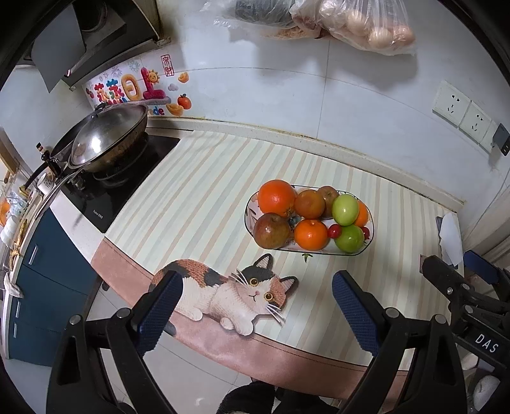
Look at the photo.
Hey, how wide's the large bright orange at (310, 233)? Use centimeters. 6.0 centimeters
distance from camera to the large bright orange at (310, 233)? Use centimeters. 33.1 centimeters
